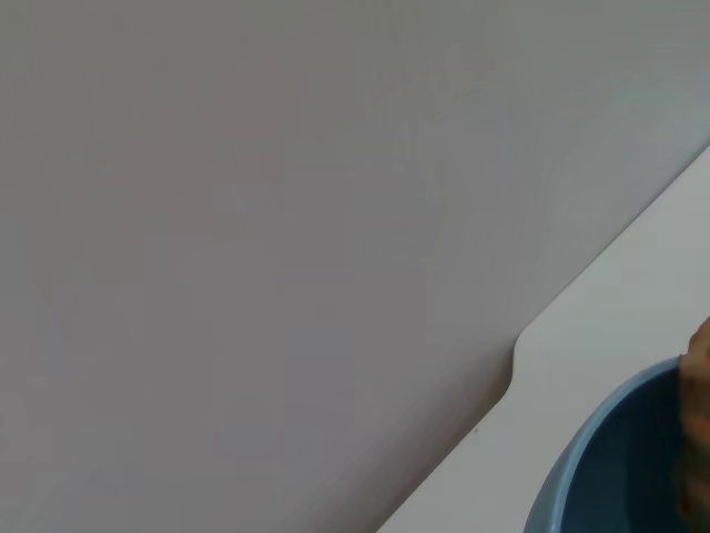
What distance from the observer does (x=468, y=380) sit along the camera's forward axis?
42.3 centimetres

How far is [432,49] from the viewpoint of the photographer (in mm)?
324

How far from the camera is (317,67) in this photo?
0.283 meters

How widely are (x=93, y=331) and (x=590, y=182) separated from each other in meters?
0.342

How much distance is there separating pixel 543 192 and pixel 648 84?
0.431ft

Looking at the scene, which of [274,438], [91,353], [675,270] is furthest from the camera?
[675,270]

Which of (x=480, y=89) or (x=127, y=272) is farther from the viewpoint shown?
(x=480, y=89)

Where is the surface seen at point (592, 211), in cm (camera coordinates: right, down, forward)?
(17.0, -4.0, 47.3)

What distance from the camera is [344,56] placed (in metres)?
0.290

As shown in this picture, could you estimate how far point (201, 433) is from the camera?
11.47 inches

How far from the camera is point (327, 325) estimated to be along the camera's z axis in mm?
326

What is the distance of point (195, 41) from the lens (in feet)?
0.806

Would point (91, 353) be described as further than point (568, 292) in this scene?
No

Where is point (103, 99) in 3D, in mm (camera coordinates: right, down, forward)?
(-82, -57, 229)

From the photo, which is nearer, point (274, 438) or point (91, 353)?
point (91, 353)

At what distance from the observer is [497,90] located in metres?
0.364

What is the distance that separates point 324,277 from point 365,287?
0.029 metres

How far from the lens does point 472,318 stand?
408 millimetres

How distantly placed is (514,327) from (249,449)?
20.7 cm

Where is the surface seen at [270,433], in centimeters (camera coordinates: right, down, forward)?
(-3.6, 7.7, 31.9)

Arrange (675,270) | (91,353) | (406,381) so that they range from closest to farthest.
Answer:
(91,353)
(406,381)
(675,270)

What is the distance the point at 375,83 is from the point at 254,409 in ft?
0.516

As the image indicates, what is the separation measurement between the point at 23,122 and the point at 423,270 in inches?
8.30
